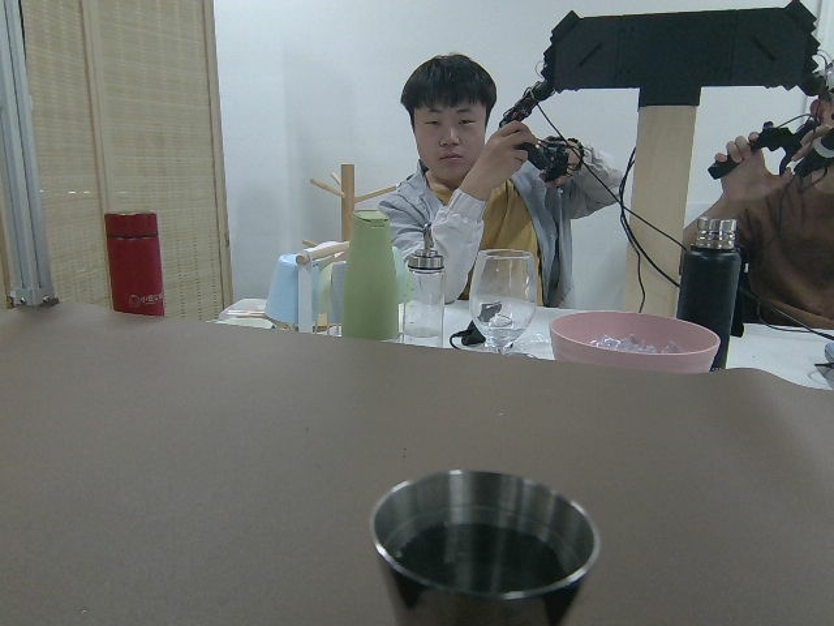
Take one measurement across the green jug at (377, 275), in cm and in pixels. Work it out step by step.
Real size: about 5.9 cm
Edges: (345, 275), (395, 275)
Size in pixels = 395 - 345 = 50 px
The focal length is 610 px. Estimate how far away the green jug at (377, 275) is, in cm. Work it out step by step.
Distance from the camera = focal length * real size / size in pixels = 610 * 5.9 / 50 = 72.0 cm
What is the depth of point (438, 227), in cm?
122.9
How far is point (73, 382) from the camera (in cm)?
52.6
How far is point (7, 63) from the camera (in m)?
0.686
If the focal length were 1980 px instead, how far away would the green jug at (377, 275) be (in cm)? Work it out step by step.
Distance from the camera = focal length * real size / size in pixels = 1980 * 5.9 / 50 = 233.6 cm
